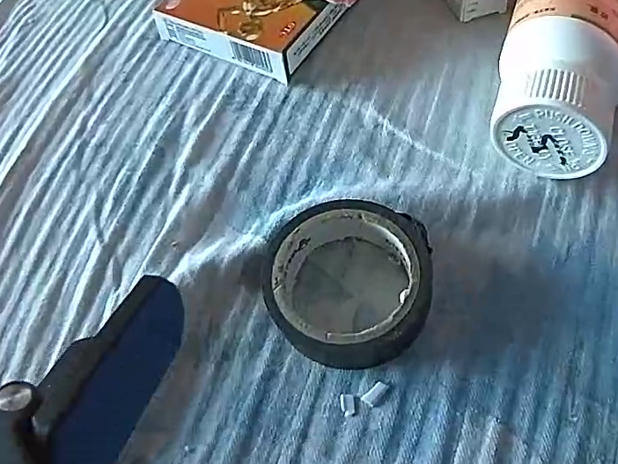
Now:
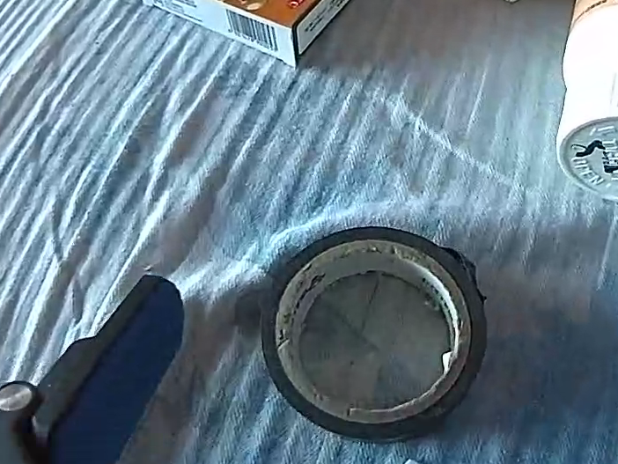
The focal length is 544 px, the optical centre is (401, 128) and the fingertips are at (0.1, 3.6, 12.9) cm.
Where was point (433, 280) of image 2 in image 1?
[393, 239]
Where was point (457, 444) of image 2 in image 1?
[417, 370]
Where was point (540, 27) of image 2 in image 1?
[489, 41]
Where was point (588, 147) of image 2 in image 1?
[514, 132]
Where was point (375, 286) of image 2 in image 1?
[351, 247]
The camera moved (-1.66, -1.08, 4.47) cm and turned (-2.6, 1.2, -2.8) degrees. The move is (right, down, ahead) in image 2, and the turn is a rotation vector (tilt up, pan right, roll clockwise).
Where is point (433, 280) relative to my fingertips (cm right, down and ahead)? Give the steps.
Same point in image 1: (393, 239)
Lens distortion: small
With the camera's turn undone = (393, 239) rotated by (2.6, -1.2, 2.8) degrees = (377, 213)
Disparity in y = 213 - 280 = -67 px
Pixels from centre = 213 - 128 = 85 px
Depth = (focal length * move down - pixels from centre * move ahead) / disparity = (544 * (-1.08) - 85 * 4.47) / (-67) = (-587.52 - 379.95) / (-67) = -967.47 / (-67) = 14.4 cm
Right of the camera = (x - centre x) * depth / focal length = (433 - 401) * 14.4 / 544 = 0.8 cm
Down from the camera = (y - centre y) * depth / focal length = (280 - 128) * 14.4 / 544 = 4.0 cm
From the fingertips = (right, down, depth) - fingertips = (0.8, 4.0, 14.4) - (0.1, 3.6, 12.9) = (0.7, 0.4, 1.5) cm
Would closing now pinch that exact spot? maybe
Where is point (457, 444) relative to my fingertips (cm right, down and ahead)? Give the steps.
Same point in image 1: (417, 370)
Lens distortion: too large to triangulate
Depth: about 12.4 cm
Right of the camera: about 1.5 cm
Down from the camera: about 8.2 cm
From the fingertips = (right, down, depth) - fingertips = (1.5, 8.2, 12.4) - (0.1, 3.6, 12.9) = (1.4, 4.6, -0.5) cm
Would closing now pinch that exact spot? no
